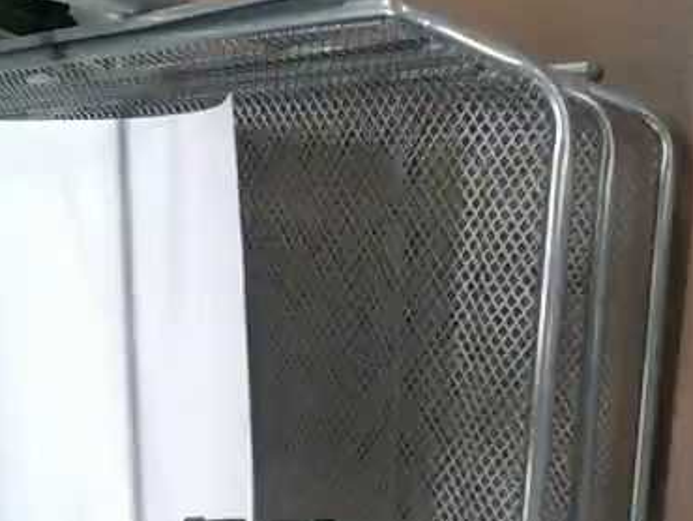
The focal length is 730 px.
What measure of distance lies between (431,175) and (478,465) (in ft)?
0.304

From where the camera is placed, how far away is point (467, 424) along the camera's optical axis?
23.0 centimetres

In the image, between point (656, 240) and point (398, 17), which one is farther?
point (656, 240)

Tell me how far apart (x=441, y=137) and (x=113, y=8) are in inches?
4.14

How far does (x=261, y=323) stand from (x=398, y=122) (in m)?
0.089

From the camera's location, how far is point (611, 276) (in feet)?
0.883

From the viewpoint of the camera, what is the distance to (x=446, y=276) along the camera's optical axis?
9.02 inches

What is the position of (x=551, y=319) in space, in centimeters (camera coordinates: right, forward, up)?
(5.6, 20.4, -1.7)

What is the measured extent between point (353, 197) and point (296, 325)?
0.052 m

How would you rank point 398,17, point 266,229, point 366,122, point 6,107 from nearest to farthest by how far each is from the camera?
point 398,17
point 366,122
point 266,229
point 6,107

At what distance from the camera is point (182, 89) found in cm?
25.8

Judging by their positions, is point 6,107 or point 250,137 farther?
point 6,107

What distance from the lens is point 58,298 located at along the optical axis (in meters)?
0.283

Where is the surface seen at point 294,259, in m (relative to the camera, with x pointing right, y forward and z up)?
(-0.018, 0.255, 0.000)

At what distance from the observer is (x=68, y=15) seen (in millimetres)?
484

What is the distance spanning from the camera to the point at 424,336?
23.7cm

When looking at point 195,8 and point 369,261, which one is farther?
point 369,261

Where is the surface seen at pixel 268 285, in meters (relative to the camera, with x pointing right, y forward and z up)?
(-0.028, 0.262, -0.010)

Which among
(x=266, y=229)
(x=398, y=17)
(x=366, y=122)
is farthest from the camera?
(x=266, y=229)

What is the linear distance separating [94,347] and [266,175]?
3.88 inches

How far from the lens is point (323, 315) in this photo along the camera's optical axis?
255 millimetres

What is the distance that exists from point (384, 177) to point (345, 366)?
68 millimetres

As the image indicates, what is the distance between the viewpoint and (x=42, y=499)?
0.991 ft
